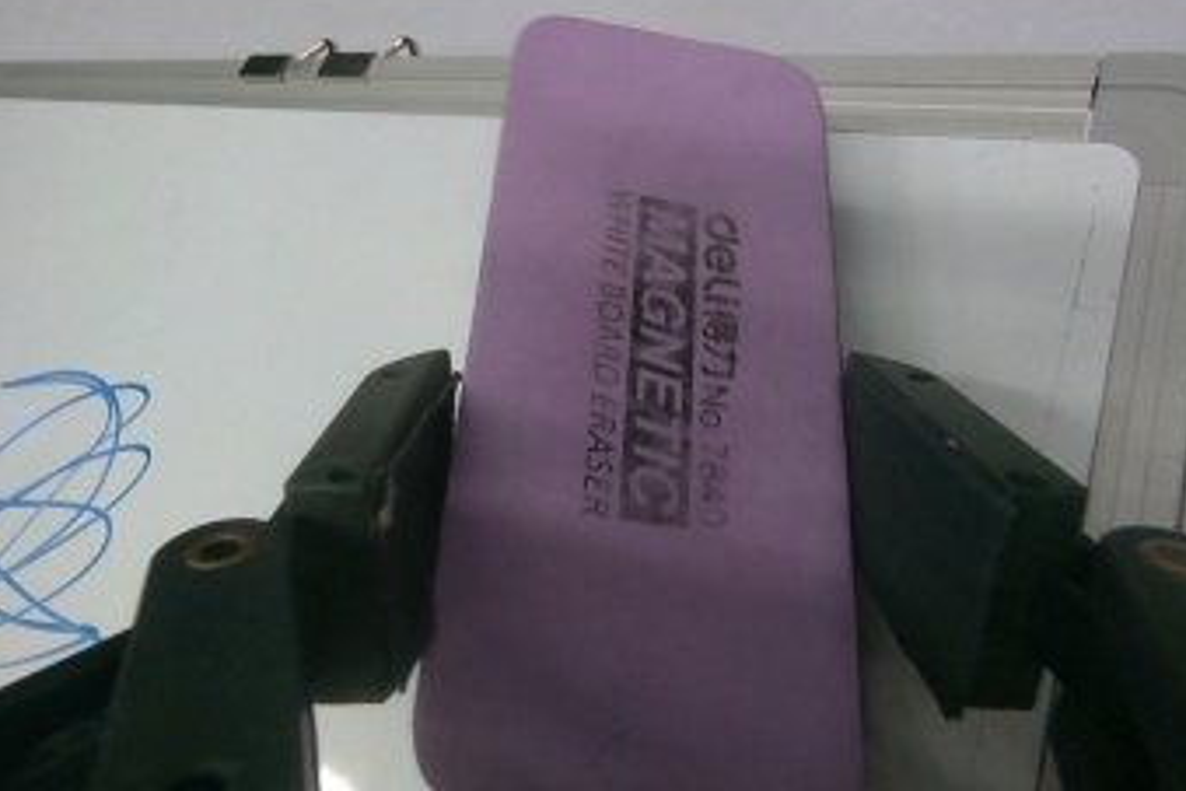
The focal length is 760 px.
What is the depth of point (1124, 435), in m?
0.107
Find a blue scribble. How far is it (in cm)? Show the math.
Position in the image: (33, 540)
Opposite edges: (0, 667), (82, 373)
Apparent size = √((82 - 0)² + (667 - 373)²) = 305 px
Actual size ≈ 7.4 cm
Depth = focal length × actual size / apparent size = 760 × 7.4 / 305 = 18.4 cm
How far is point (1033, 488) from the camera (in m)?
0.068
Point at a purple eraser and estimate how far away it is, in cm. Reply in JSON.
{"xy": [638, 663], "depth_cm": 8.1}
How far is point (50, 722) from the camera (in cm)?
5.9
